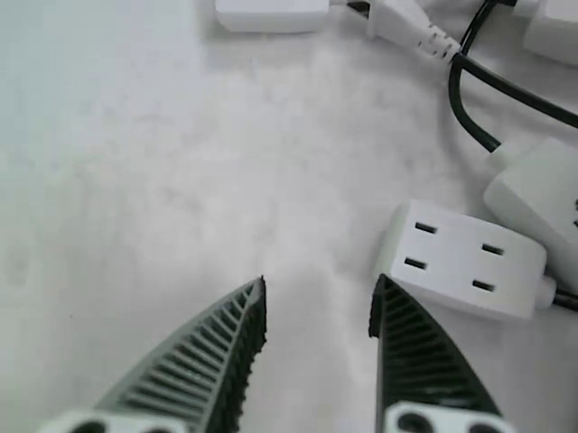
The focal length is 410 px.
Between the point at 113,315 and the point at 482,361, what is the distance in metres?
0.142

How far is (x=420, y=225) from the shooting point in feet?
0.437

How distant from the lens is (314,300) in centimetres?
15.5

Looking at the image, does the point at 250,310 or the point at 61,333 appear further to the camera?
the point at 61,333

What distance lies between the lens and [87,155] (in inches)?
7.46

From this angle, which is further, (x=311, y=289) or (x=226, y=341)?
(x=311, y=289)

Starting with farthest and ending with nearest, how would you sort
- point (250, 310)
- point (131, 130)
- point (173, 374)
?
point (131, 130) > point (250, 310) > point (173, 374)

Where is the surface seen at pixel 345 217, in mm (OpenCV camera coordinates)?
(22, 0, 161)

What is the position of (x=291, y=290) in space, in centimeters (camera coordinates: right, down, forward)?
(0.1, 2.8, 15.8)

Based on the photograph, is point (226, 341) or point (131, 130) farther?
point (131, 130)

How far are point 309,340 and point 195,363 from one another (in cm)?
7.1

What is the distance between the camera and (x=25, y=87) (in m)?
0.206

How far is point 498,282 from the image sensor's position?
0.418 ft

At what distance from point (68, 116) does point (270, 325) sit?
14.0 centimetres

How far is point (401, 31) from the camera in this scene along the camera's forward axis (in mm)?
166

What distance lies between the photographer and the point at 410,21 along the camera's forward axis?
161 mm

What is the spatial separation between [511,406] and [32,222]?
0.677 ft

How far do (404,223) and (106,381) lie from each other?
13.0 cm

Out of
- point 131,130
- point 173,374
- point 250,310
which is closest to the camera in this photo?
point 173,374

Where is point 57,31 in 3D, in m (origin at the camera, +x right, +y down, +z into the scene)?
(-0.121, -0.097, 0.212)

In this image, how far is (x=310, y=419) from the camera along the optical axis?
0.146 metres

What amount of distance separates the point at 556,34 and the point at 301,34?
0.328 ft

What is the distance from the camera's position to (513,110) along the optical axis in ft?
0.523
